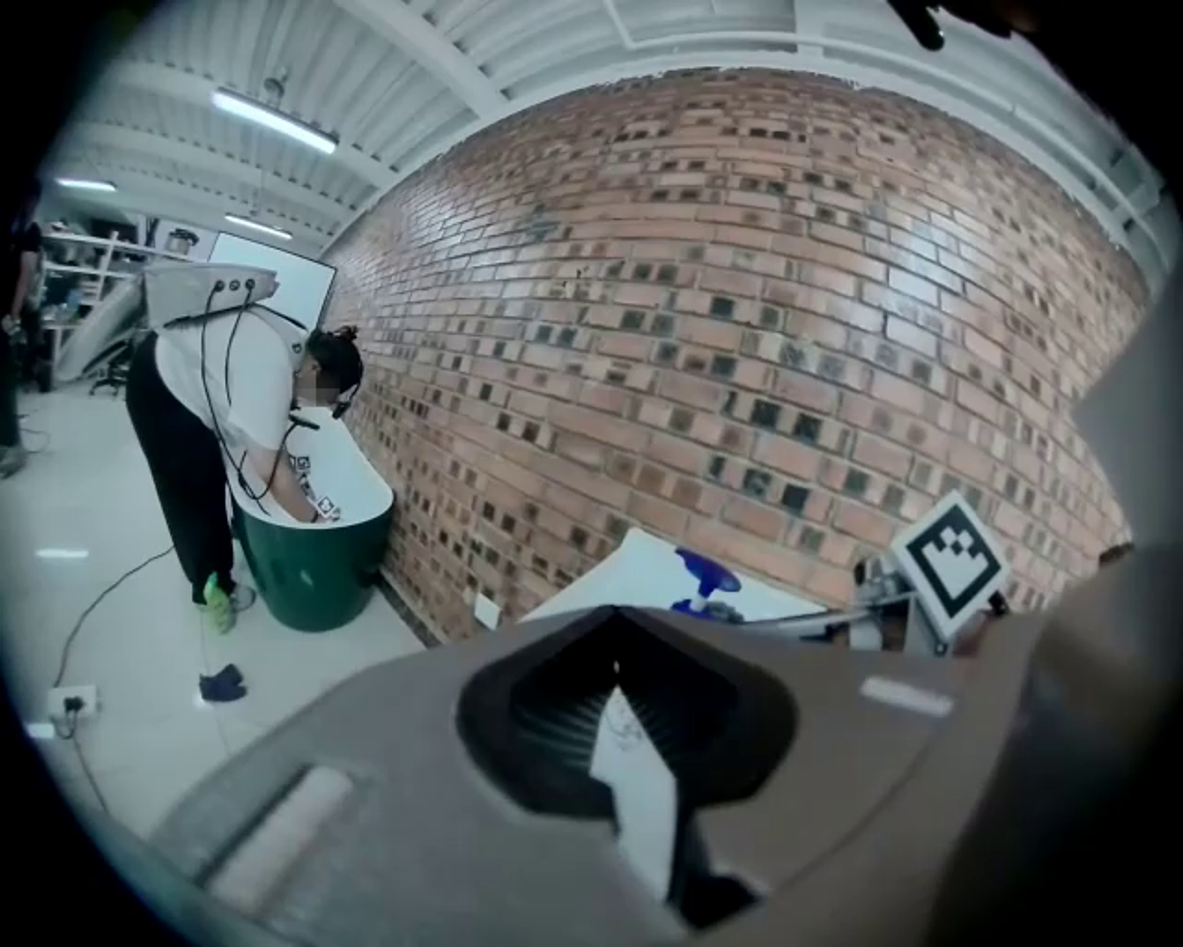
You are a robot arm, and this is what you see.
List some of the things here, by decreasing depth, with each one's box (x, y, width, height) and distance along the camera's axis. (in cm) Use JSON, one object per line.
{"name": "white board", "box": [525, 527, 299, 94], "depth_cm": 46.5}
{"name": "blue plastic object", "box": [671, 547, 70, 71], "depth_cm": 15.2}

